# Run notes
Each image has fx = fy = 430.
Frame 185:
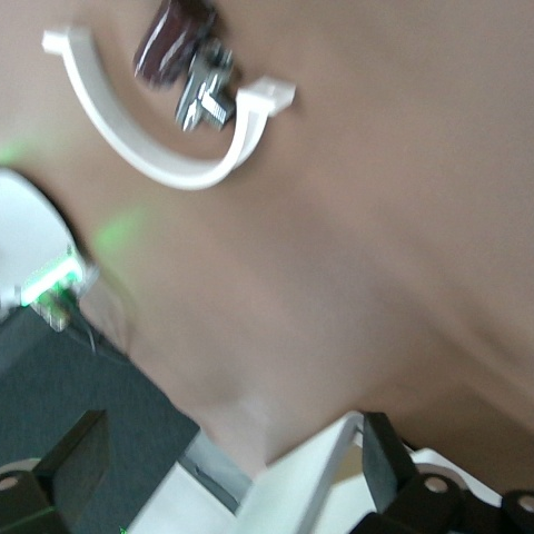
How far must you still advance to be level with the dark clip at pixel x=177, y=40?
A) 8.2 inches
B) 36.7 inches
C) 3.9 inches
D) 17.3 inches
C

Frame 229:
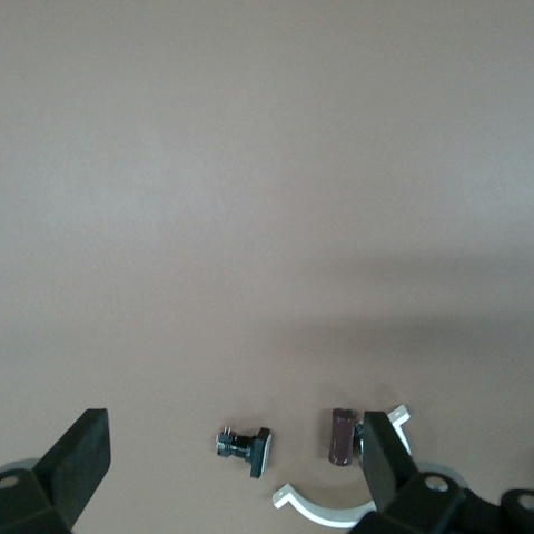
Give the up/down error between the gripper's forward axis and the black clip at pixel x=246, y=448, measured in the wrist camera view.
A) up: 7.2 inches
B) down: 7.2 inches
B

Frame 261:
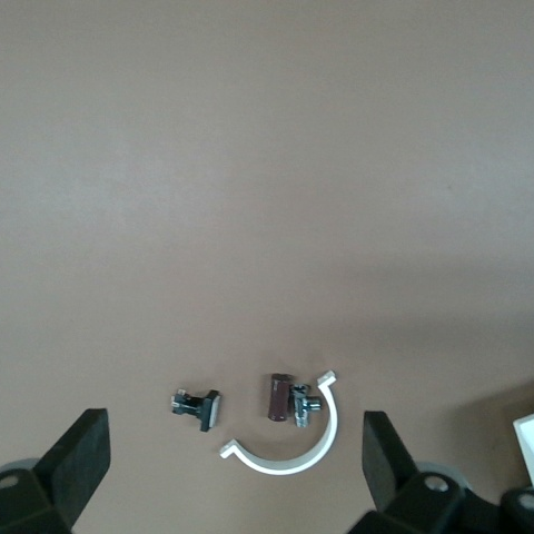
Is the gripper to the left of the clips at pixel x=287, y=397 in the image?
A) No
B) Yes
B

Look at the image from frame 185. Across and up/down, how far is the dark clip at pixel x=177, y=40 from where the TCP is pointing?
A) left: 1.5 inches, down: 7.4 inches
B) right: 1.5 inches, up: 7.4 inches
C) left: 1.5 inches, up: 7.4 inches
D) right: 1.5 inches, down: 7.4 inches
C

